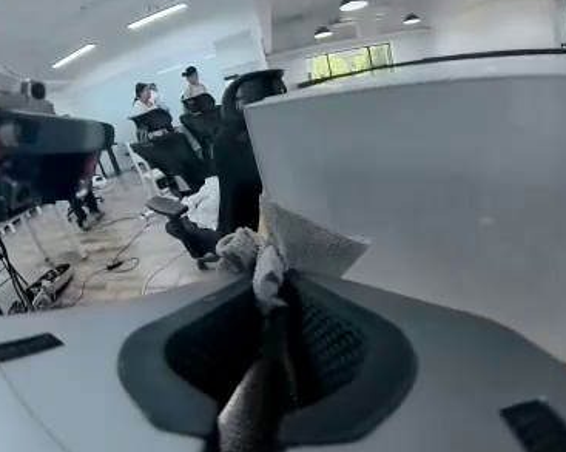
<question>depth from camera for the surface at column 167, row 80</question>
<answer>167.0 in.</answer>
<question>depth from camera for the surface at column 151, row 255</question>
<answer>74.9 in.</answer>
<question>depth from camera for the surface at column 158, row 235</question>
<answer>85.2 in.</answer>
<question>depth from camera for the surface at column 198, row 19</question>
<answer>135.3 in.</answer>
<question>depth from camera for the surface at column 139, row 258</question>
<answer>74.3 in.</answer>
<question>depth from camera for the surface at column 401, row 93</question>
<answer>4.8 in.</answer>
